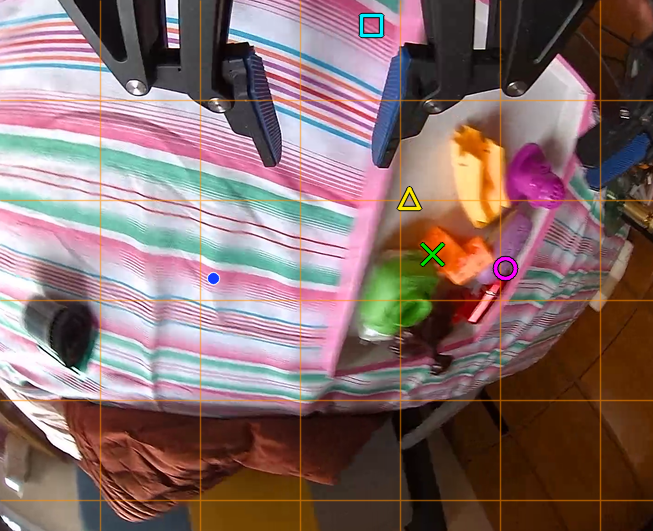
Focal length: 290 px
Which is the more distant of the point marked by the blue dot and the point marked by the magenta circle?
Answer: point marked by the magenta circle
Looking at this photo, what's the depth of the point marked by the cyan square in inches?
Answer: 4.1
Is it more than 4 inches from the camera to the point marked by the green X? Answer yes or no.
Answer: Yes.
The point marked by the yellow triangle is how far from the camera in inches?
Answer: 7.0
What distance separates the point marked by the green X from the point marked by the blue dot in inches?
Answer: 6.0
